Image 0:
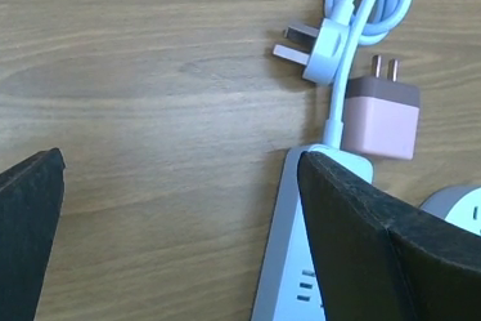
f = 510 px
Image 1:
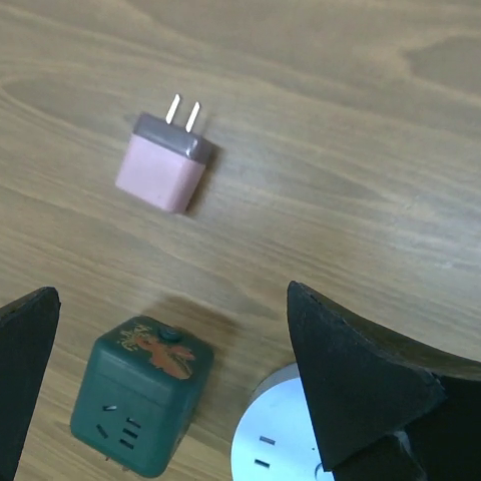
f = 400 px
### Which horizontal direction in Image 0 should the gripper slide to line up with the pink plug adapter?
Right.

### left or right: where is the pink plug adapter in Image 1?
Left.

